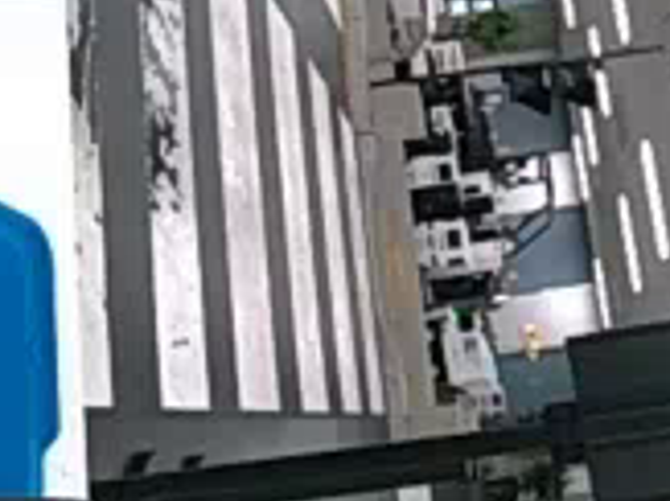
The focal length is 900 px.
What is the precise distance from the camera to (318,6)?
20.276 feet

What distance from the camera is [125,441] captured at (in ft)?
8.085

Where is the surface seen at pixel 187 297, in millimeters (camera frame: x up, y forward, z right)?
(-157, 3049, -486)

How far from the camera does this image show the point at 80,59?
2500 millimetres

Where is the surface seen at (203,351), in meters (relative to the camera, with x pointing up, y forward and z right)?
(-0.345, 3.127, -0.442)

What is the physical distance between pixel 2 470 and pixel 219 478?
1281 mm

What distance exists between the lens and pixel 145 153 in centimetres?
286.9

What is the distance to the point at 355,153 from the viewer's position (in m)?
6.827

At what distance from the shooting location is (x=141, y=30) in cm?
298.5

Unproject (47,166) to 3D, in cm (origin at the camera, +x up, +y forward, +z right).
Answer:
(6.2, 67.8, -21.0)

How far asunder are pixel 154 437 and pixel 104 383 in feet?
1.114

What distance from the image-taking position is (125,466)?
2445 millimetres

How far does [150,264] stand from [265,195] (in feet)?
4.755

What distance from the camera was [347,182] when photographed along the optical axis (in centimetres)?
638.8

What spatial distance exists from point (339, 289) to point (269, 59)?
5.180 feet

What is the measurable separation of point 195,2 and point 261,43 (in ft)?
2.910

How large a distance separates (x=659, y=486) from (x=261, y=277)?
2505 mm

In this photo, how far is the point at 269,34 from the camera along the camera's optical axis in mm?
4650
